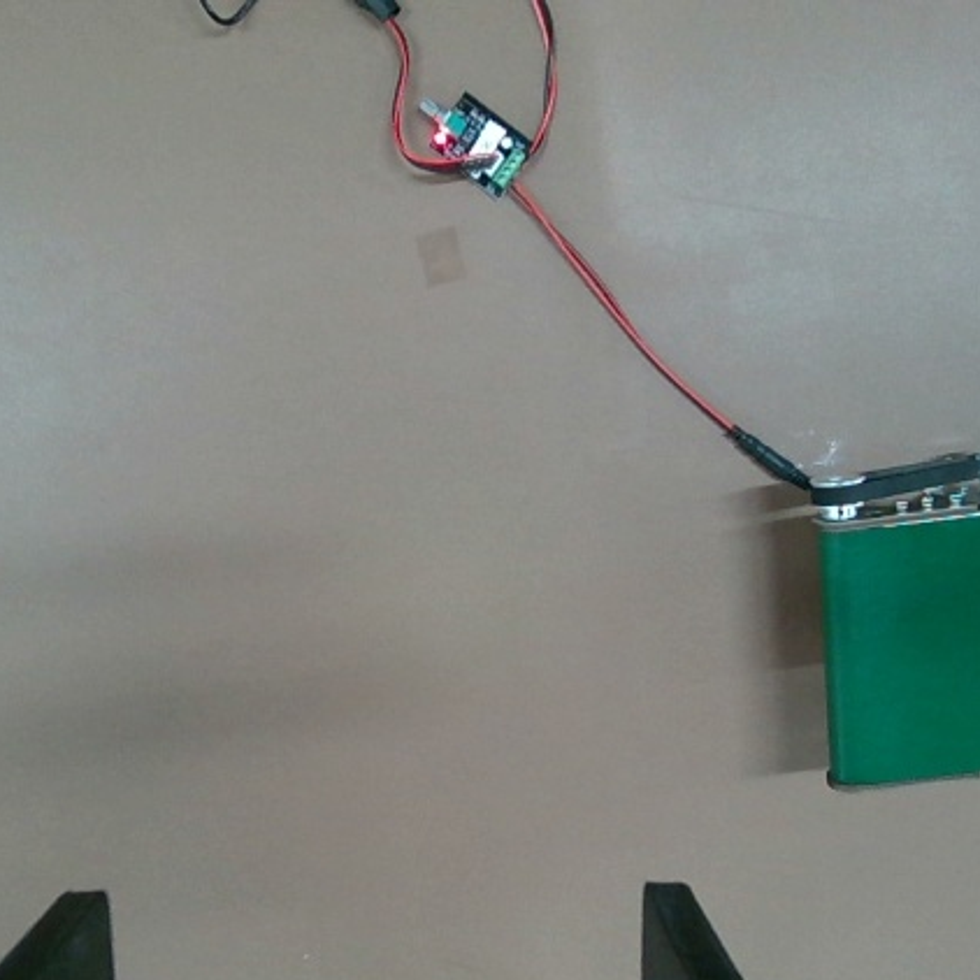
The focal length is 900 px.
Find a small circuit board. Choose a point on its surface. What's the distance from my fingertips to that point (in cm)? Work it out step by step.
Where the fingertips would meet: at (382, 907), depth ~ 16.4 cm
Small circuit board: at (470, 133), depth ~ 49.7 cm
Ahead = object depth - fingertip depth = 49.7 - 16.4 = 33.3 cm
Right of the fingertips ~ 2.8 cm
Down from the fingertips ~ -30.3 cm
Total distance = sqrt(ahead**2 + right**2 + down**2) = sqrt(33.3**2 + 2.8**2 + (-30.3)**2) = 45.1 cm
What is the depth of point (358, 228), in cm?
51.9
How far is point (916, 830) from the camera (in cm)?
59.0
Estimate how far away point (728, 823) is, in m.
0.593
